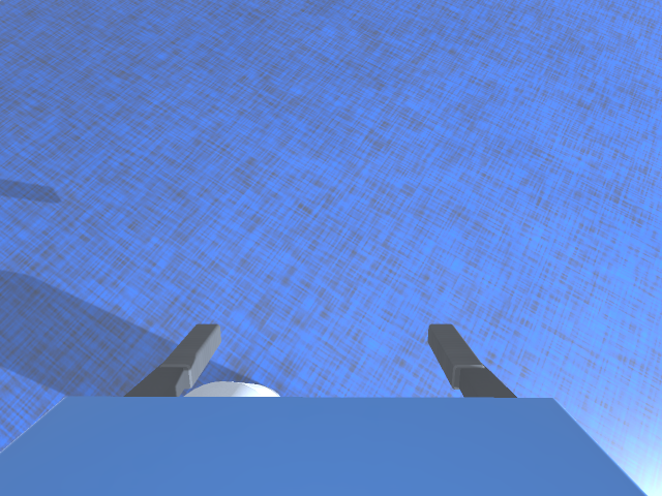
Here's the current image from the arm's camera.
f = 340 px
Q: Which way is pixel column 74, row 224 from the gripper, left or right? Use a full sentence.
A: Relative to the gripper, pixel column 74, row 224 is on the left.
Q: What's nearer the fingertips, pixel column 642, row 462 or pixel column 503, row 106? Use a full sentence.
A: If you compare pixel column 642, row 462 and pixel column 503, row 106, the one nearest the gripper jaws is pixel column 642, row 462.
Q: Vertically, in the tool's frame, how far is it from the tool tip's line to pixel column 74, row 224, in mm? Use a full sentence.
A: The up/down offset of pixel column 74, row 224 from the tool axis, in the gripper frame, is 17 millimeters up.
